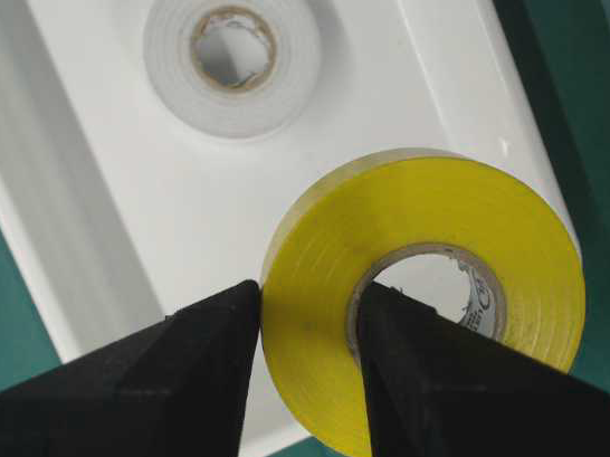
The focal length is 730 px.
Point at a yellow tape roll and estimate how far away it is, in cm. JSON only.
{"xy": [390, 206], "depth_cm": 14.0}
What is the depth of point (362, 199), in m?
0.139
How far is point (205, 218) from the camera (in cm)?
33.3
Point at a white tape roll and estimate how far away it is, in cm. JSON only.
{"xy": [234, 66], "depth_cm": 32.3}
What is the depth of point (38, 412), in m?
0.085
